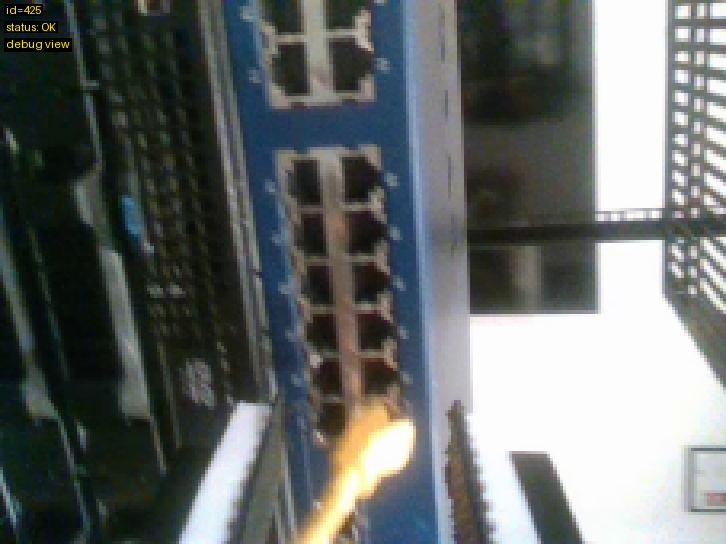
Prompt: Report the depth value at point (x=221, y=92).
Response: Maybe 6 inches.

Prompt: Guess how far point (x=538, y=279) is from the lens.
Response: That's 108 inches.

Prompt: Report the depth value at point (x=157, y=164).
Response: Close to 7 inches.

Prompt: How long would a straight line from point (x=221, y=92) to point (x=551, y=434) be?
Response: Somewhere around 115 inches.

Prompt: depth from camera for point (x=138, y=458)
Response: I'd say 8 inches.

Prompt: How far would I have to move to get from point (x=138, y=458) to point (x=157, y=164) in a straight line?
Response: ~3 inches

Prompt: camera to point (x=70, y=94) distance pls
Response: About 6 inches.

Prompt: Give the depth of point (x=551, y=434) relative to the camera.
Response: Depth: 113 inches.

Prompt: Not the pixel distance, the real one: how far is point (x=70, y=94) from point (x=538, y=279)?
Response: Close to 106 inches.

